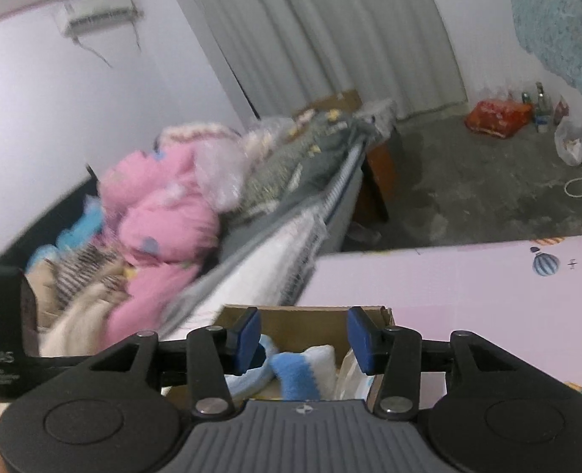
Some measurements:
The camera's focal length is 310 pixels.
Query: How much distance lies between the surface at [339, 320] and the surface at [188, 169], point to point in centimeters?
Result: Somewhere around 80.9 cm.
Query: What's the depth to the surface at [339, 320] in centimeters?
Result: That's 30.5 cm.
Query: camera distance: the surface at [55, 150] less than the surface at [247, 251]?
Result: no
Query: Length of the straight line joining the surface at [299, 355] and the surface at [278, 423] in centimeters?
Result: Around 26.9 cm.
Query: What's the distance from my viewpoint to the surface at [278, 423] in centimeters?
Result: It's roughly 5.0 cm from the lens.
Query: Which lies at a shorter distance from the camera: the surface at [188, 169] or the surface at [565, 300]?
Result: The surface at [565, 300] is the nearer one.
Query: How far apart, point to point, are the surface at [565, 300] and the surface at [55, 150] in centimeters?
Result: It's about 270.9 cm.
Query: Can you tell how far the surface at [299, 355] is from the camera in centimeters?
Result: Close to 30.5 cm.
